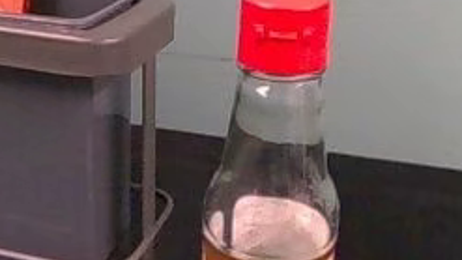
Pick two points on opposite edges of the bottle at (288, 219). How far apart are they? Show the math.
True size ≈ 4.5 cm
Edges: (203, 212), (338, 224)
Size in pixels = √((338 - 203)² + (224 - 212)²) = 136 px
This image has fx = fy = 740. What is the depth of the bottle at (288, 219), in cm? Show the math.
Distance = focal length × true size / size in pixels = 740 × 4.5 / 136 = 24.5 cm
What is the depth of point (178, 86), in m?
0.867
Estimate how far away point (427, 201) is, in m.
0.453
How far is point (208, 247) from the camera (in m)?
0.253
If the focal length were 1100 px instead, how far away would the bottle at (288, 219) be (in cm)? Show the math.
Distance = focal length × true size / size in pixels = 1100 × 4.5 / 136 = 36.4 cm
